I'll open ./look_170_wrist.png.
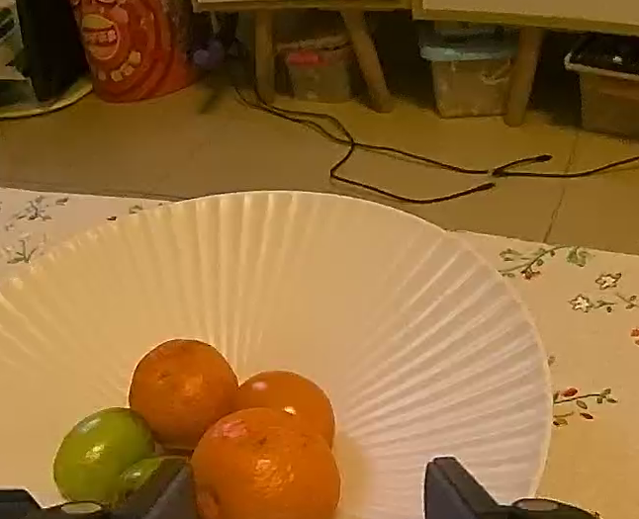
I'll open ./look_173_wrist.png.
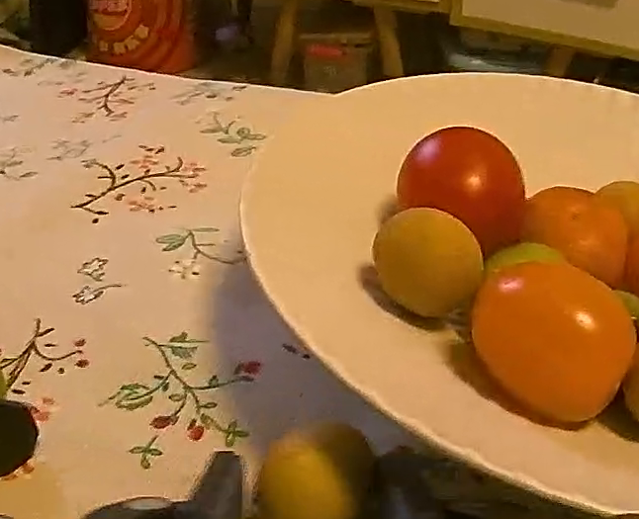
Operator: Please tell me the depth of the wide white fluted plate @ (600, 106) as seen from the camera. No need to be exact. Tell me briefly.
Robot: Around 26 cm.
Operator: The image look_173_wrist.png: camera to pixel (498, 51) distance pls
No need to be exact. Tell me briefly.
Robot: It's 110 cm away.
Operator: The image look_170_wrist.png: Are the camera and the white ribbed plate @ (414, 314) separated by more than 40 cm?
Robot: no
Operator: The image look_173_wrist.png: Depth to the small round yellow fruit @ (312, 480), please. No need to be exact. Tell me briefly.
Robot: 14 cm from the camera.
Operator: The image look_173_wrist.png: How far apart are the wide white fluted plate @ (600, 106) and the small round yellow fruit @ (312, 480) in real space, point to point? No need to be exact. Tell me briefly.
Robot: Close to 19 cm.
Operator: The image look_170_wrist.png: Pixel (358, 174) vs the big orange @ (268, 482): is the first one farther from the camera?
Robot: yes
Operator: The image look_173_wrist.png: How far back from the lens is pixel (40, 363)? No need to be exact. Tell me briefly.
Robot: Close to 19 cm.
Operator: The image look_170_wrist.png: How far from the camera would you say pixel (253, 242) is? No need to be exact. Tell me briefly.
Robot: Maybe 29 cm.
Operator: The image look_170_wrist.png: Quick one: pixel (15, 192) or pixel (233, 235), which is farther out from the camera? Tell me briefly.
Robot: Pixel (15, 192).
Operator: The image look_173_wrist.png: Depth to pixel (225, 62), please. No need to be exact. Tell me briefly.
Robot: Looks like 135 cm.
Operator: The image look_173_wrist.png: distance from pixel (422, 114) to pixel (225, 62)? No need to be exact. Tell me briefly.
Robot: The distance is about 117 cm.
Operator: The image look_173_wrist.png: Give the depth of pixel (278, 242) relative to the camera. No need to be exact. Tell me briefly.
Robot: It's 17 cm away.
